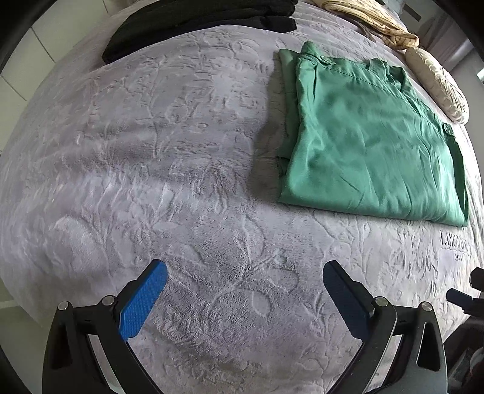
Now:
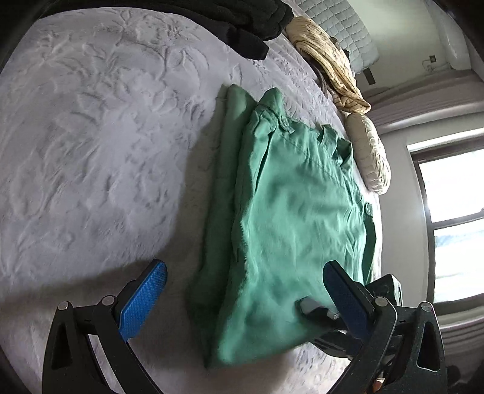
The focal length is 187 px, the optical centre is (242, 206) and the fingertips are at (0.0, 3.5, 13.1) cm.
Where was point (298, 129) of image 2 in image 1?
[338, 62]
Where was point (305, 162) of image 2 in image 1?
[352, 80]
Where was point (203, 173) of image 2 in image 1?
[277, 94]
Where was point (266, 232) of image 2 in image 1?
[329, 121]
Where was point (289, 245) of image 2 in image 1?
[355, 131]
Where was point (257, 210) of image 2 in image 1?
[318, 107]
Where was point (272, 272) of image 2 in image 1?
[338, 146]
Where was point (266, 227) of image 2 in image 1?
[329, 118]
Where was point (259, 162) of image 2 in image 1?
[311, 82]
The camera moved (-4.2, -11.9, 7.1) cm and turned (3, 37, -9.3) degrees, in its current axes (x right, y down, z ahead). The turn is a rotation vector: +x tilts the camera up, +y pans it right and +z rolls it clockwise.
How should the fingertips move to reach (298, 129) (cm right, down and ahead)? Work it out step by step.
Match in image 1: (338, 62)
Lens distortion: too large to triangulate
Depth by eye ~ 23.6 cm
Right of the camera ~ 7.7 cm
Down from the camera ~ -10.6 cm
Offset = (right, down, depth) - fingertips = (7.7, -10.6, 23.6) - (0.0, 3.5, 13.1) = (7.7, -14.1, 10.5) cm
Between the fingers? no
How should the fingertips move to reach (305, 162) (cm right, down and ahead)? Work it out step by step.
Match in image 1: (352, 80)
Lens distortion: too large to triangulate
Depth by eye ~ 23.9 cm
Right of the camera ~ 8.5 cm
Down from the camera ~ -6.0 cm
Offset = (right, down, depth) - fingertips = (8.5, -6.0, 23.9) - (0.0, 3.5, 13.1) = (8.5, -9.5, 10.8) cm
Between the fingers? no
